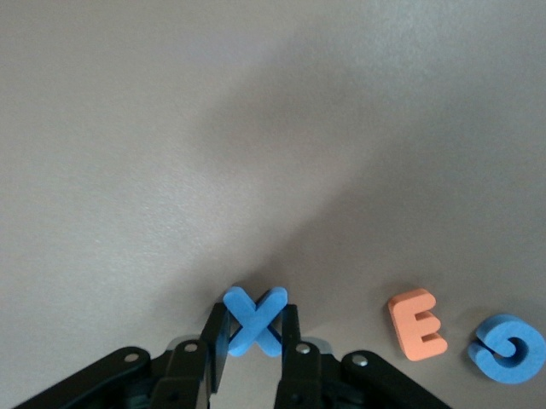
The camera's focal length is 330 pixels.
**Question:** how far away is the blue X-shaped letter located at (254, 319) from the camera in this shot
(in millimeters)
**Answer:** 152 mm.

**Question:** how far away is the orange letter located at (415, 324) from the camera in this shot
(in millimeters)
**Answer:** 157 mm.

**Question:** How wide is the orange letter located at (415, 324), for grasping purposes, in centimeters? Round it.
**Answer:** 2 cm.

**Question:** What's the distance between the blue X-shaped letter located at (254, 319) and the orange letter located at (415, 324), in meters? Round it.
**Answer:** 0.08 m.

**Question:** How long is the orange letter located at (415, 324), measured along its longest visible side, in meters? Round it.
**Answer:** 0.03 m.

